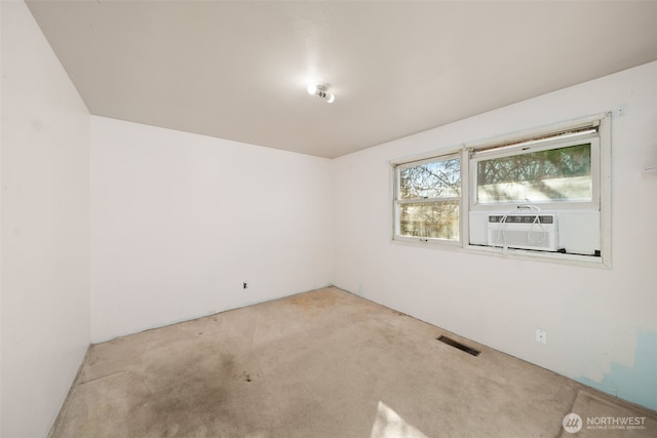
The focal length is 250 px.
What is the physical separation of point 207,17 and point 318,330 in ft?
9.37

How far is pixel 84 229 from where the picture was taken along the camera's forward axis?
7.66 feet

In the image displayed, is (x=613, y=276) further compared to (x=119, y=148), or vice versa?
(x=119, y=148)

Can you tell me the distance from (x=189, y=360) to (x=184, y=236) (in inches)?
57.2

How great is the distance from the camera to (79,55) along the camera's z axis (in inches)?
63.7

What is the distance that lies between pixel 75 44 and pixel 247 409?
2.60 m

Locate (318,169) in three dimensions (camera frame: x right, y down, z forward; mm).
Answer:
(-172, -869, 4324)

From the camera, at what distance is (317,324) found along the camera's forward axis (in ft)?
9.75

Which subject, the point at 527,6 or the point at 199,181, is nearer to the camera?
the point at 527,6

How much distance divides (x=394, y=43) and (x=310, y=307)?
10.4 feet

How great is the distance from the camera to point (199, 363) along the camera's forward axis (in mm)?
2209

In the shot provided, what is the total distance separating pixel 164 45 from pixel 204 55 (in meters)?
0.22

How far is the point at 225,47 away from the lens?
1.54 m

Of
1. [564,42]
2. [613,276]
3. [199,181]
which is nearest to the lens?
[564,42]

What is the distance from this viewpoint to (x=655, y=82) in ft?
5.48

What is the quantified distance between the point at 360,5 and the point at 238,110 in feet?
5.27

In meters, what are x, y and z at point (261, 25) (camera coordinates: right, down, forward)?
(-0.37, -1.08, 1.37)

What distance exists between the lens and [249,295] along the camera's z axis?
3.59 m

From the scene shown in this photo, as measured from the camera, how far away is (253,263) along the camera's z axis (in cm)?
363

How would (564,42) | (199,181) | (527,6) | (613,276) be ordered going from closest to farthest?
(527,6) → (564,42) → (613,276) → (199,181)

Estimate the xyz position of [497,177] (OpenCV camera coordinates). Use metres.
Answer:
(1.71, -0.42, 2.49)

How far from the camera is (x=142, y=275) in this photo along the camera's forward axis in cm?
279

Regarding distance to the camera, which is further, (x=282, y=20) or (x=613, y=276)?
(x=613, y=276)
